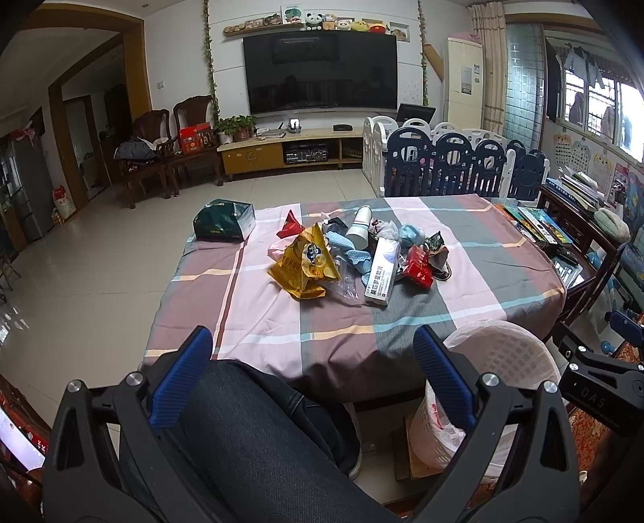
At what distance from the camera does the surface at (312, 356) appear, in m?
0.358
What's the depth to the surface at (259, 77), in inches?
83.4
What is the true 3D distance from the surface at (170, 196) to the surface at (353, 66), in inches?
98.4
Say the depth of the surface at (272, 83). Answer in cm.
217.3
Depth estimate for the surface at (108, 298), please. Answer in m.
1.238
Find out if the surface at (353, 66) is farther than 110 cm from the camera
Yes.
